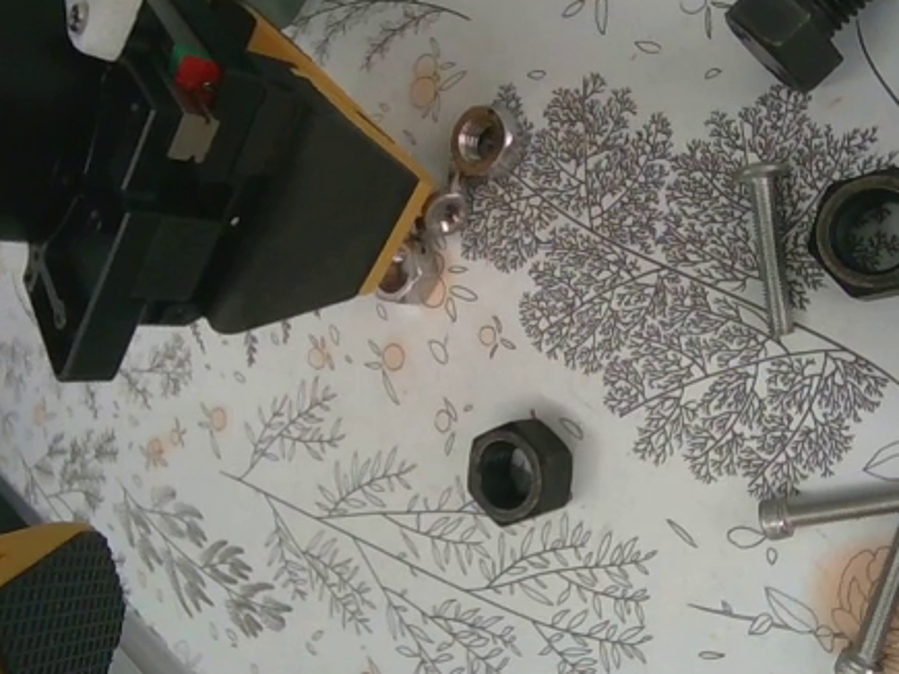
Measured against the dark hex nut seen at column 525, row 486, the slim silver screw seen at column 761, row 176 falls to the right in the image.
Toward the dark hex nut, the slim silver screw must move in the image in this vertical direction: down.
